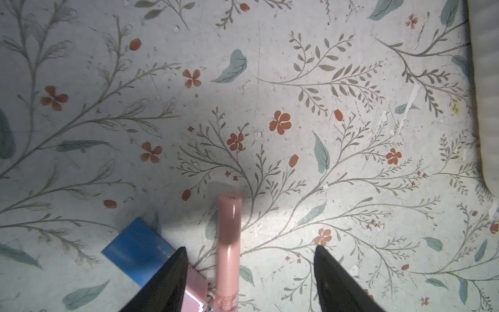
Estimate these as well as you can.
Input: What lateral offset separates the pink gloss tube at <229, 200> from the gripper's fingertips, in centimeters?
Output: left: 1.4
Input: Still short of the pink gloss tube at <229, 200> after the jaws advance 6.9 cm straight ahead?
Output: no
